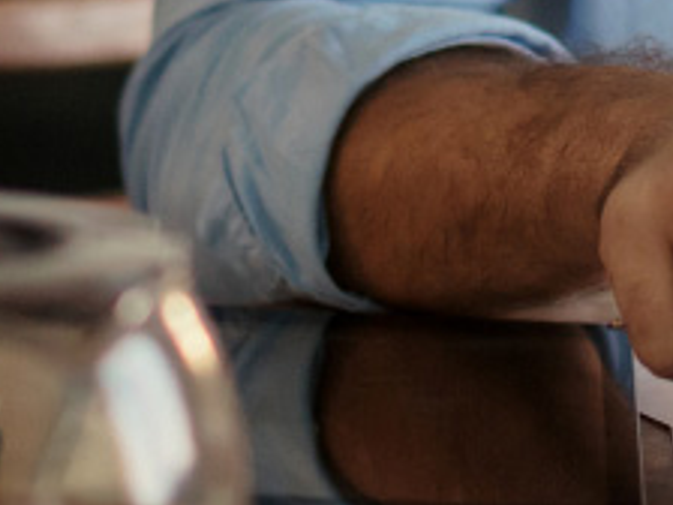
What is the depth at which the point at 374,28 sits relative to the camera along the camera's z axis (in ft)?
2.71

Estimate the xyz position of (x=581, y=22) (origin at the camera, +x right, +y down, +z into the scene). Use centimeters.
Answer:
(10, -9, 107)

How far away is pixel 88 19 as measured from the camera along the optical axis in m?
1.60

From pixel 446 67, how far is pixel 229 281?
123mm

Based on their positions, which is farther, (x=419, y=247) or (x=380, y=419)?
(x=419, y=247)

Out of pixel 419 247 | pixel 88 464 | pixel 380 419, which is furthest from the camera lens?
pixel 419 247

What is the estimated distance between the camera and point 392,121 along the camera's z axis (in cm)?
79

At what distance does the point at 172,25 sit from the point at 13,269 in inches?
25.0

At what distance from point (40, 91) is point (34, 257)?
2033 mm

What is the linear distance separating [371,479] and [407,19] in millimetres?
279

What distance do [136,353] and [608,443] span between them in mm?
287

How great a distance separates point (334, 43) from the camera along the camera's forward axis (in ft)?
2.70

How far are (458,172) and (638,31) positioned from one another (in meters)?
0.33

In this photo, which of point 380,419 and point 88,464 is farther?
point 380,419

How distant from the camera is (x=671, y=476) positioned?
613 mm

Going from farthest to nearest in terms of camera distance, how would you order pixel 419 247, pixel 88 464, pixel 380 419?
pixel 419 247, pixel 380 419, pixel 88 464

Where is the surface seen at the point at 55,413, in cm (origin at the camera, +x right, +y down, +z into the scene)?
(-4, 2, 35)

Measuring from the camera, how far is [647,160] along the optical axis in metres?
0.63

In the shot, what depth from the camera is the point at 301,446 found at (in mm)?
613

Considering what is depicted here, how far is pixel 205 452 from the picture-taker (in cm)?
37

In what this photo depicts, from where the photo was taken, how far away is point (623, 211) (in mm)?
621

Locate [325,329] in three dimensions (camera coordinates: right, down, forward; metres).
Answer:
(0.00, 0.02, 0.76)
